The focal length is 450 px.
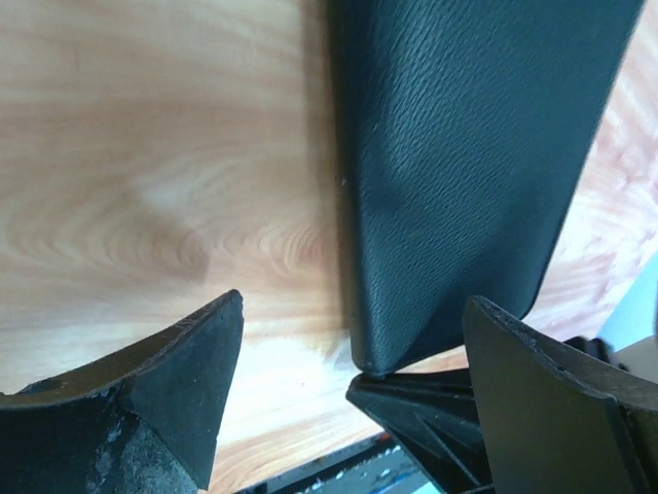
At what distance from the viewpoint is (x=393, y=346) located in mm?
220

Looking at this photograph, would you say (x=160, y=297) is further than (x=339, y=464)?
No

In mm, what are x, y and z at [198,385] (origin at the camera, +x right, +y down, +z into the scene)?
(-31, 33, 107)

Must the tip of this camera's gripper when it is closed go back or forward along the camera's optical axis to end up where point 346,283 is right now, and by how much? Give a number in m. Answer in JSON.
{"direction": "forward", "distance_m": 0.062}

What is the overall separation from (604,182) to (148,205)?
1.180ft

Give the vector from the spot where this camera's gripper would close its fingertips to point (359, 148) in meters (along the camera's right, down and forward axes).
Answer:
(0.003, -0.053, 0.004)

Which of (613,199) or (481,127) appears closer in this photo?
(481,127)

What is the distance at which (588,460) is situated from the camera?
6.7 cm

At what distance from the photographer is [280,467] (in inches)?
10.75

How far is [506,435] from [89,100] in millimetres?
129

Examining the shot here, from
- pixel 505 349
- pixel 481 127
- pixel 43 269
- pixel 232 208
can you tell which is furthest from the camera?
pixel 481 127

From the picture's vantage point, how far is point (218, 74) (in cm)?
12.5

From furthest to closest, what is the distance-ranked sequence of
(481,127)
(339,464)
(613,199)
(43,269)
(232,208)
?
(613,199) → (339,464) → (481,127) → (232,208) → (43,269)

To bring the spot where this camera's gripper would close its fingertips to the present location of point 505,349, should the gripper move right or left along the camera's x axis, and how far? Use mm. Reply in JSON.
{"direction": "right", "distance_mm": 35}

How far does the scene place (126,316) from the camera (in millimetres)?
150

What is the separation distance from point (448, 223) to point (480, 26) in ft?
0.26

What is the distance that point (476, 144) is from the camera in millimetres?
178

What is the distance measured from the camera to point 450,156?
17.4cm

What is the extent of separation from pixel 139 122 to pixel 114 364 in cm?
6.4

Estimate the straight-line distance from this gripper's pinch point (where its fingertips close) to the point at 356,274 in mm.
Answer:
42

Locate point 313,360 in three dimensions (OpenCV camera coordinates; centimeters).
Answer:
(-0.8, 5.9, 23.2)

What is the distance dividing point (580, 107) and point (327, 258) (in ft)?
0.47

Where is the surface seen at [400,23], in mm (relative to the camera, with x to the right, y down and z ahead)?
(22, -68, 133)

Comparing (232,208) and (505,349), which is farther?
(232,208)

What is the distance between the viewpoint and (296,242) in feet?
0.58

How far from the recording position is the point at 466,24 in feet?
0.48

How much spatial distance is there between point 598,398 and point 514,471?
0.141ft
